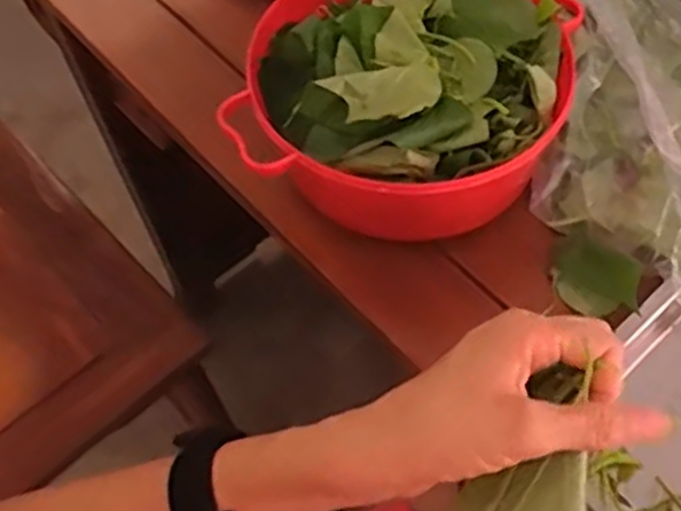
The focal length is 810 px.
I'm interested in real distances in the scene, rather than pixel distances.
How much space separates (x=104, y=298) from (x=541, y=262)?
546 mm

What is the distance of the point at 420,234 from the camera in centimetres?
54.3

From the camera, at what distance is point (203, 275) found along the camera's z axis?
1303 mm

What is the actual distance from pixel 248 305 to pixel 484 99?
0.938m

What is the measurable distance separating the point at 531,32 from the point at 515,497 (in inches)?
11.29

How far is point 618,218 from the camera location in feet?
1.678

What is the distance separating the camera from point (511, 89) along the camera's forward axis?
1.691ft

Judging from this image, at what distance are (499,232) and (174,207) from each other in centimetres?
62.6

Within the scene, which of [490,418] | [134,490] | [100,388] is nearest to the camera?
[490,418]

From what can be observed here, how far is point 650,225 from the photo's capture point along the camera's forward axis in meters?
0.498

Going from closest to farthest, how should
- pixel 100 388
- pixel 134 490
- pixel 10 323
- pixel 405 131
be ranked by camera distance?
pixel 134 490
pixel 405 131
pixel 100 388
pixel 10 323

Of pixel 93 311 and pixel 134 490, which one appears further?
pixel 93 311

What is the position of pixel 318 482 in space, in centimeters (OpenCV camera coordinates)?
(-0.8, 9.5, 35.7)

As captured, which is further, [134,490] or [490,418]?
[134,490]

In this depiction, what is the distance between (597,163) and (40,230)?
62.4cm

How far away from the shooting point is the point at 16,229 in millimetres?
929

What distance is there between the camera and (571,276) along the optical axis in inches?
20.83

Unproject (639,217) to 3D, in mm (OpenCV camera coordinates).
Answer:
(193, -24, 503)

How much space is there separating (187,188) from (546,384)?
0.774 meters

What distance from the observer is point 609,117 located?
22.94 inches

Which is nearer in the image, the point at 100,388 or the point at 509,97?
the point at 509,97

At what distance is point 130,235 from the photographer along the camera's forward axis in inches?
53.78

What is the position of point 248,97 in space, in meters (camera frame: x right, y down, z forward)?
(-0.057, -0.100, 0.517)
